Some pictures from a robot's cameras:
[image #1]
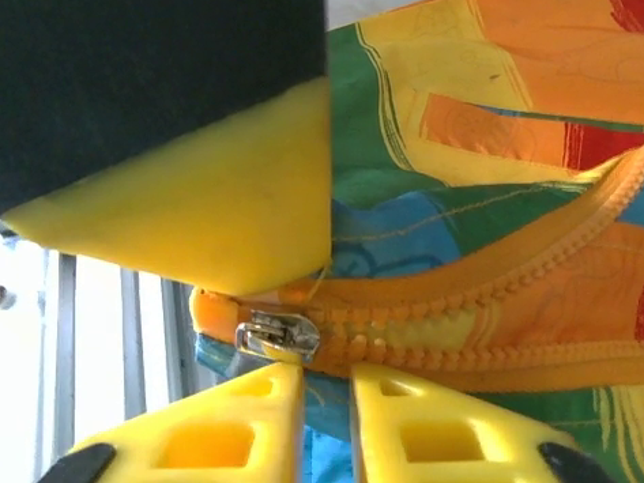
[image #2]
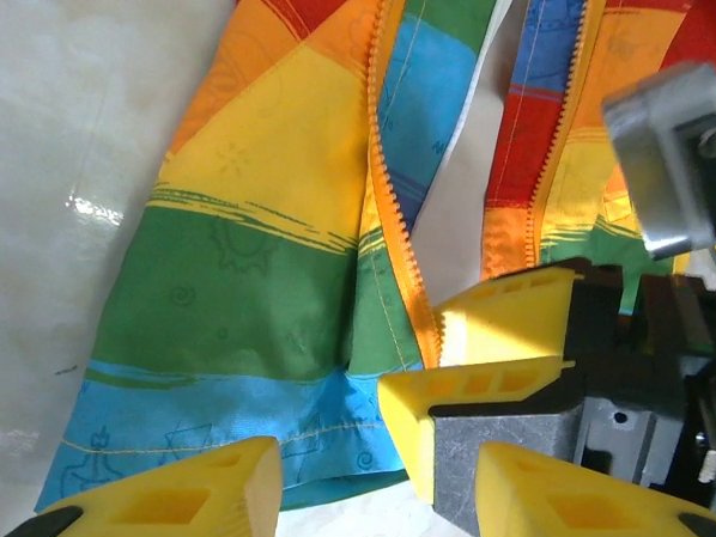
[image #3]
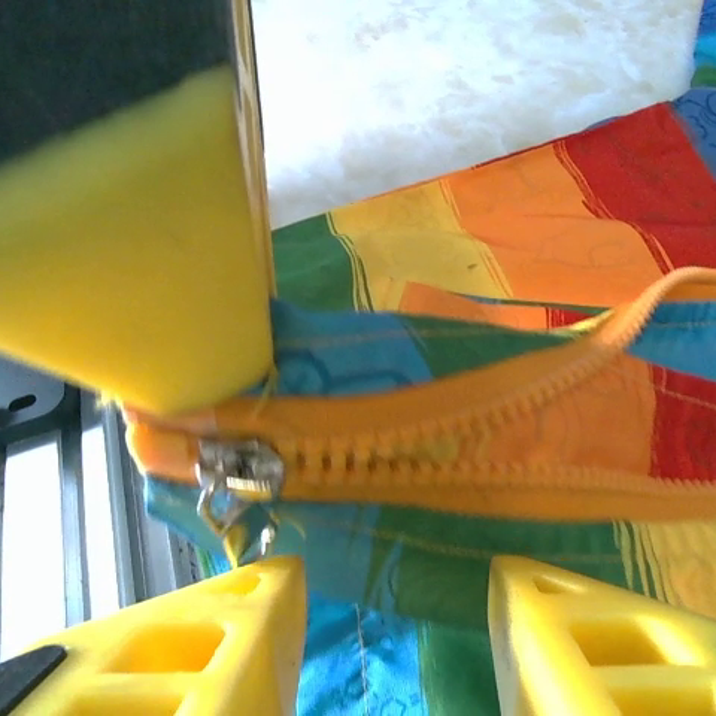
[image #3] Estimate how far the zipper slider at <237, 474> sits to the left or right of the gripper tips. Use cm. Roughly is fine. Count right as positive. -2
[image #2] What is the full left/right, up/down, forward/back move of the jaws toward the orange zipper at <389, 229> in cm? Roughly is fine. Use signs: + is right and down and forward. 0, -2, 9
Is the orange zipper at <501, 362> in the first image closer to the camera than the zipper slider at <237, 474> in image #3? No
